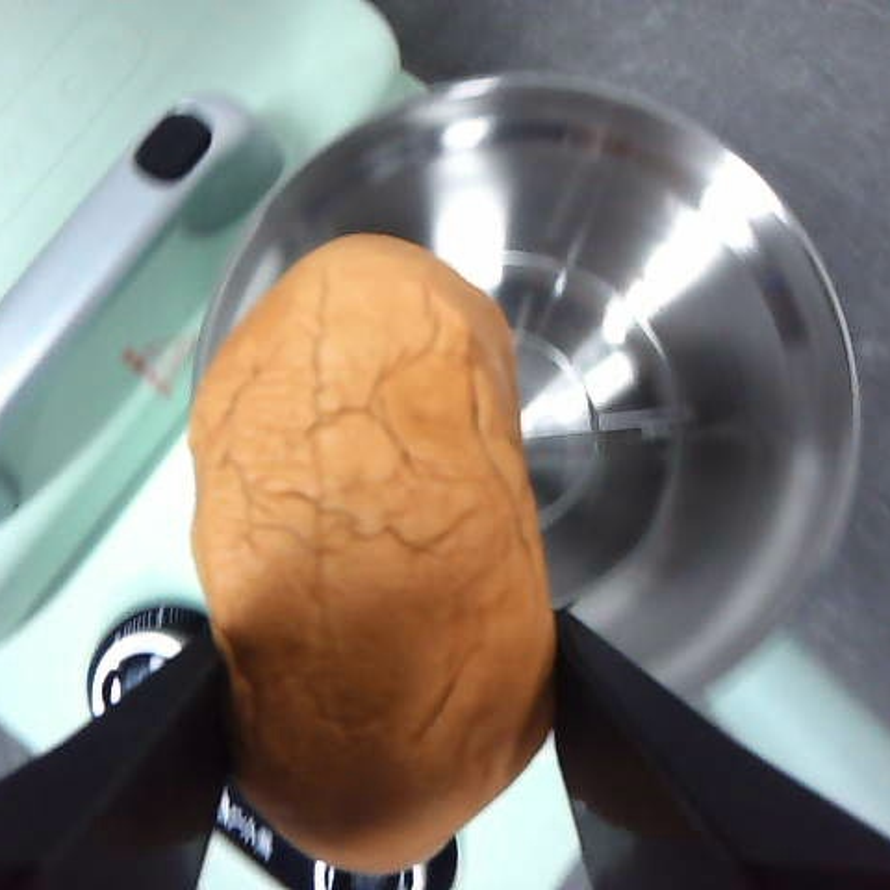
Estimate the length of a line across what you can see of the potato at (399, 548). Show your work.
Real size ≈ 4.4 cm
Edges: (200, 579), (535, 528)
Size in the image = √((535 - 200)² + (579 - 528)²) = 339 px
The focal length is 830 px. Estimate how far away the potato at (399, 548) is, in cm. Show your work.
Distance = focal length × real size / size in the image = 830 × 4.4 / 339 = 10.8 cm
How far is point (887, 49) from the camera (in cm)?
36.2
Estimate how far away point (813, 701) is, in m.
0.32
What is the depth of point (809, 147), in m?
0.36
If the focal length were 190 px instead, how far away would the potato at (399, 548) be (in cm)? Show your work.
Distance = focal length × real size / size in the image = 190 × 4.4 / 339 = 2.5 cm
